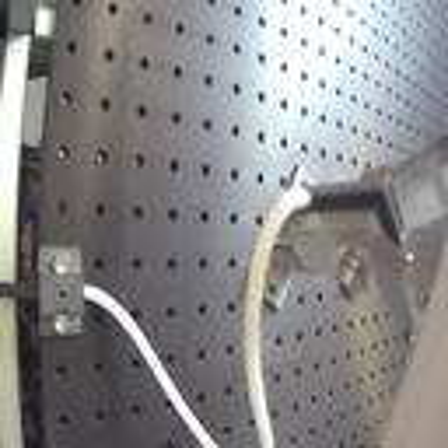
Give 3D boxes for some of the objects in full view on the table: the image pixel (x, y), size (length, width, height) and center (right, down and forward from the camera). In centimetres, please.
- gray metal clamp block: [61, 292]; [3.8, 2.4, 1.9]; [-9.2, 2.8, 19.0] cm

